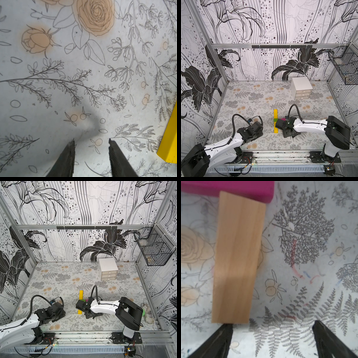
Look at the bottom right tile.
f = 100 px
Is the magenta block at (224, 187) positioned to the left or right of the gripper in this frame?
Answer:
left
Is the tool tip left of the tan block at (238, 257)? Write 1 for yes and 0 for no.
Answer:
0
